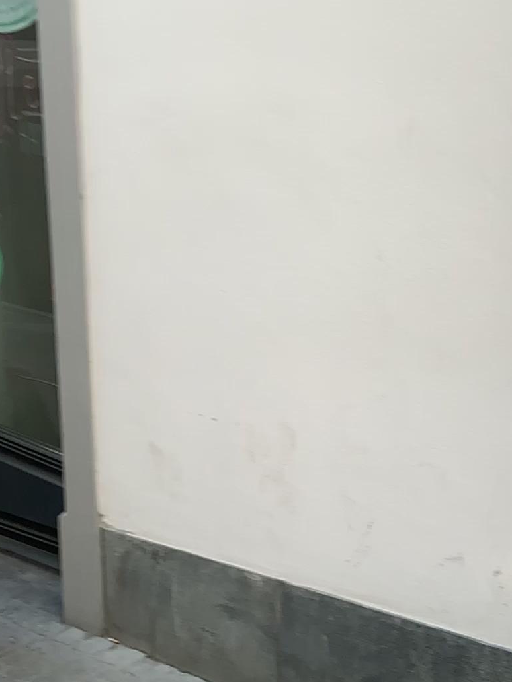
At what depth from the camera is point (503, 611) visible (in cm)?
194

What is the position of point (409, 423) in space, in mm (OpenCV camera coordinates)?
(296, 159, 2039)

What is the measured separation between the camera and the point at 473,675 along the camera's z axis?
1.99m

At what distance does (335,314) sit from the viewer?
2128 millimetres

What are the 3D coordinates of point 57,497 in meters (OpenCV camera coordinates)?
(-0.64, 0.51, 3.39)

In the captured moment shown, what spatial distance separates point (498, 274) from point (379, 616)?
0.76 metres

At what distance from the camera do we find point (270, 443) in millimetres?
2304

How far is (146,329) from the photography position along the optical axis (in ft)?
8.37

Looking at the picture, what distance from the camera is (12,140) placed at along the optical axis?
13.2 ft

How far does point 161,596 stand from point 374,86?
1.39m

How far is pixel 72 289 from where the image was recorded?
270 cm

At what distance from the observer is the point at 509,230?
184 centimetres

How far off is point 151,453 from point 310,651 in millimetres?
636

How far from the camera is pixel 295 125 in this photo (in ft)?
6.98

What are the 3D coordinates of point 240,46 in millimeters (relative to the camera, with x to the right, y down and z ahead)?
(-31, -591, 2197)
